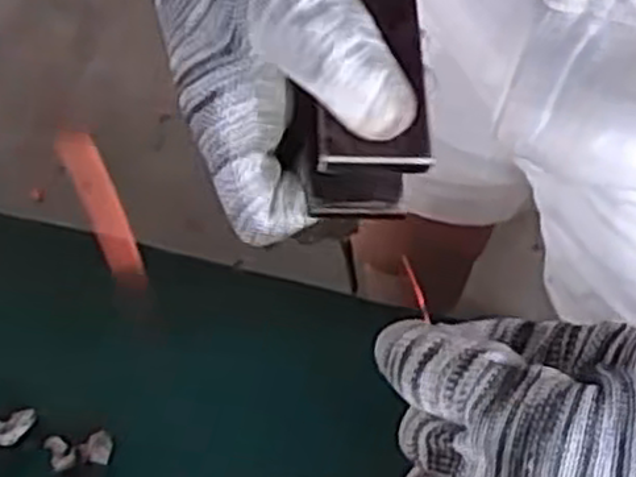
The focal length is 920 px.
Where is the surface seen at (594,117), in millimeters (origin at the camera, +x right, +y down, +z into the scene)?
(116, -50, 382)

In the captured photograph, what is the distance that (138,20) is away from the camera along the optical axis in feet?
4.887

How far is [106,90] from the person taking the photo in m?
1.444

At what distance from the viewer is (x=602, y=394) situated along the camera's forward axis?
8.49 inches

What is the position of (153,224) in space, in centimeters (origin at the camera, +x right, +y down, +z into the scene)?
(-22.5, -1.5, 136.5)

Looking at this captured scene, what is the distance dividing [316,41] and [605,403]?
12.2cm

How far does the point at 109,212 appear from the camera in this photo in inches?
52.46

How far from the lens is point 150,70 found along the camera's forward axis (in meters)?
1.468

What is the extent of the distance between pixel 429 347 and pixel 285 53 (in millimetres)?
92

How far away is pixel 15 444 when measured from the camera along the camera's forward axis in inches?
18.23

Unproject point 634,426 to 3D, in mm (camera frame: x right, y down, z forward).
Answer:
(76, 45, 210)

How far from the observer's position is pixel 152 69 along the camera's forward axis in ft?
4.815

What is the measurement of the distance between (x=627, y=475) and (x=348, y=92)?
0.125 meters

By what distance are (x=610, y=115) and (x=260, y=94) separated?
0.161 m

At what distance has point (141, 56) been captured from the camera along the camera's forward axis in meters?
1.459

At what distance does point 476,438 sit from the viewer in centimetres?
22.2

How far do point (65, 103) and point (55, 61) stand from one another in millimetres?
69
